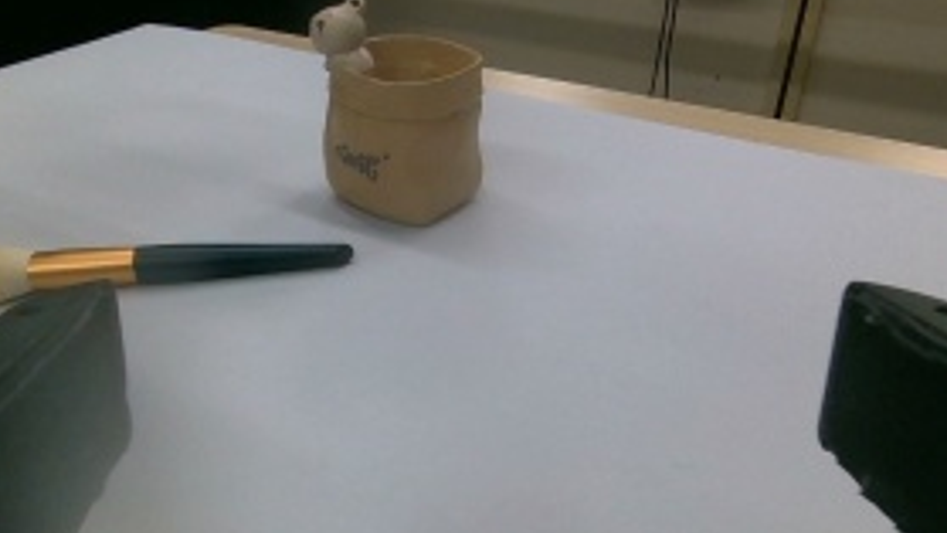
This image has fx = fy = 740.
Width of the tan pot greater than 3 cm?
yep
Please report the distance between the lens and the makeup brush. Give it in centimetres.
Looks like 31.7 cm.
